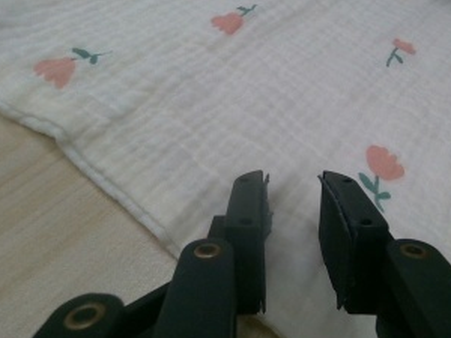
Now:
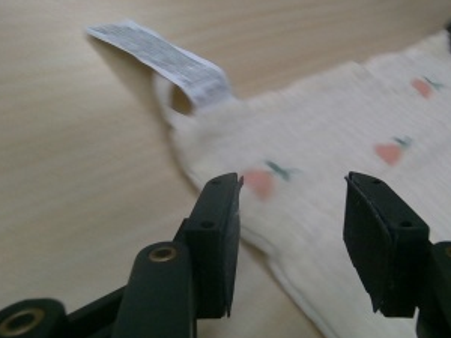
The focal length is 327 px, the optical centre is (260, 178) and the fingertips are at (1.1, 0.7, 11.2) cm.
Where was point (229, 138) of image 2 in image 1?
[20, 28]
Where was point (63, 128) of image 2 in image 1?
out of view
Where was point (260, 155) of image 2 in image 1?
[62, 42]
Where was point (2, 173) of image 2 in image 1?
out of view
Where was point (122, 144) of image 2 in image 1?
out of view
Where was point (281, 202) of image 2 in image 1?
[87, 86]
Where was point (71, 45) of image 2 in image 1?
out of view
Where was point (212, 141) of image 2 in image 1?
out of view
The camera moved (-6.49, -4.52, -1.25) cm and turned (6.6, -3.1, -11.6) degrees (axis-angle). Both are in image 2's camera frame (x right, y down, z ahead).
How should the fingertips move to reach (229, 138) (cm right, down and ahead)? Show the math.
Same point in image 1: (20, 28)
Lens distortion: small
With the camera's turn undone = (20, 28) rotated by (-6.6, 3.1, 11.6) degrees = (85, 36)
Disparity in x = 85 − 229 = -144 px
Pixels from centre = 85 − 260 = -175 px
Depth = (focal length × move right − pixels from centre × move ahead) / disparity = (327 × (-6.49) − (-175) × (-1.25)) / (-144) = (-2122.23 − 218.75) / (-144) = -2340.98 / (-144) = 16.3 cm
Right of the camera = (x − centre x) × depth / focal length = (229 − 260) × 16.3 / 327 = -1.5 cm
Down from the camera = (y − centre y) × depth / focal length = (138 − 178) × 16.3 / 327 = -2.0 cm
Offset = (right, down, depth) − fingertips = (-1.5, -2.0, 16.3) − (1.1, 0.7, 11.2) = (-2.6, -2.7, 5.1) cm
Between the fingers? no
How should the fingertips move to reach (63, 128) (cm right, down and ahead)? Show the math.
Same point in image 1: out of view, so can't triangulate
Estimated depth ≈ 14.1 cm
Right of the camera = (x − centre x) × depth / focal length = (63 − 260) × 14.1 / 327 = -8.5 cm
Down from the camera = (y − centre y) × depth / focal length = (128 − 178) × 14.1 / 327 = -2.2 cm
Offset = (right, down, depth) − fingertips = (-8.5, -2.2, 14.1) − (1.1, 0.7, 11.2) = (-9.6, -2.9, 2.9) cm
Between the fingers? no
